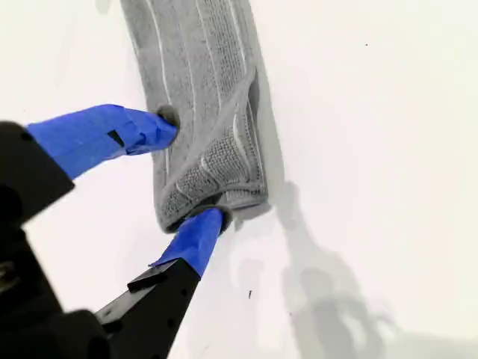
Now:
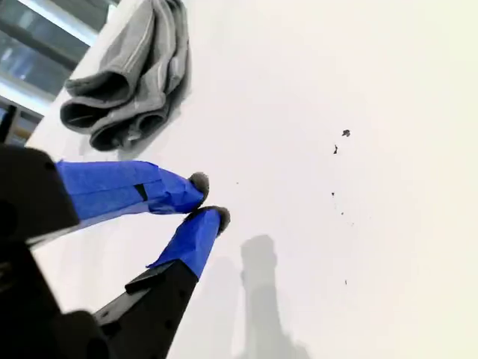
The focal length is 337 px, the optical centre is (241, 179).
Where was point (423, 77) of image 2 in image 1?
out of view
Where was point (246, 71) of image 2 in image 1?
out of view
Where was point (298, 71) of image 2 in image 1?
out of view
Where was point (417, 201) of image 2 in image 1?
out of view
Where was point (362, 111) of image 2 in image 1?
out of view
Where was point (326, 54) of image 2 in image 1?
out of view
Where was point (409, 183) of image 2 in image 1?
out of view
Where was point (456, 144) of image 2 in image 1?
out of view
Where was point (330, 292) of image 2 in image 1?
out of view
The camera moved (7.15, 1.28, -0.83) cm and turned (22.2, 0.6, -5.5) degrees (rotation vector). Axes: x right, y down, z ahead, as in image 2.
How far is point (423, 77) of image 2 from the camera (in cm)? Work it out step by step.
Match in image 1: out of view, so can't triangulate
Depth ~ 13.2 cm
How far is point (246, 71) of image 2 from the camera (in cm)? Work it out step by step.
Match in image 1: out of view, so can't triangulate
Depth ~ 22.3 cm
